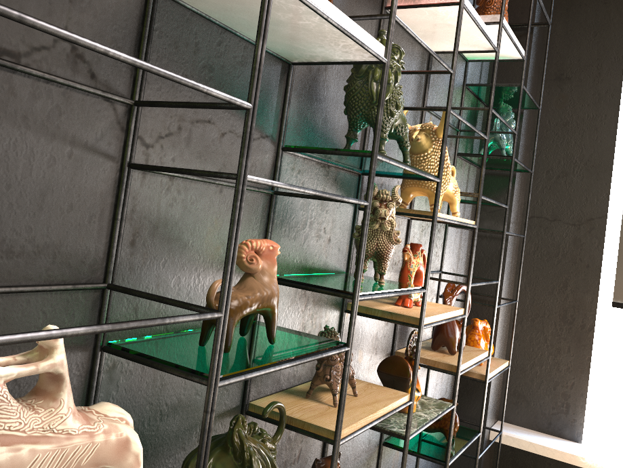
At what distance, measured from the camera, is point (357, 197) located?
1953mm

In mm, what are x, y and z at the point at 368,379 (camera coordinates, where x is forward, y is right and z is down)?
(2236, 208, 529)

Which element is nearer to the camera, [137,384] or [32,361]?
[32,361]

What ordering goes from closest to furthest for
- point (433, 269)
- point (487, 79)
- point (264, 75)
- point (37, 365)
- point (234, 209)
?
1. point (37, 365)
2. point (234, 209)
3. point (264, 75)
4. point (433, 269)
5. point (487, 79)

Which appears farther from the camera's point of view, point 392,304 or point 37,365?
point 392,304

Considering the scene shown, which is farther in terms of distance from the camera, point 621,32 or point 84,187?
point 621,32

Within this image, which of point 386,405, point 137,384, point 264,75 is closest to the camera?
point 137,384

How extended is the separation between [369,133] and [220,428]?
102 centimetres

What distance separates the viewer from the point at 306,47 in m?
1.36

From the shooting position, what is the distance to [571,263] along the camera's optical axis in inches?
131

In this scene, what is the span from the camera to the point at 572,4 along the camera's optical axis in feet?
11.0

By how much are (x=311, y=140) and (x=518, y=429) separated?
245 centimetres

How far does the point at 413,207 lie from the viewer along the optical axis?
240 centimetres

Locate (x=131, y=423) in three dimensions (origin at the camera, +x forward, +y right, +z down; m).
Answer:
(0.94, -0.28, 0.29)

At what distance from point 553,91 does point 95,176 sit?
302 centimetres

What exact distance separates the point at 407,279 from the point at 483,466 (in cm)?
175

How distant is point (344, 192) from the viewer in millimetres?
1875

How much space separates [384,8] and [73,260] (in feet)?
4.49

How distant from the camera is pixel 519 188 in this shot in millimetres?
3303

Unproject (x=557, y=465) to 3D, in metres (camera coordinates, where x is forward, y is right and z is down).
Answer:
(3.33, 1.32, 1.24)

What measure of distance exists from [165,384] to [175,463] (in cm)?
20

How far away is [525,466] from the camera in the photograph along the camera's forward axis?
11.2 feet

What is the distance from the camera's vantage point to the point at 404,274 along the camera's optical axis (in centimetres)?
205
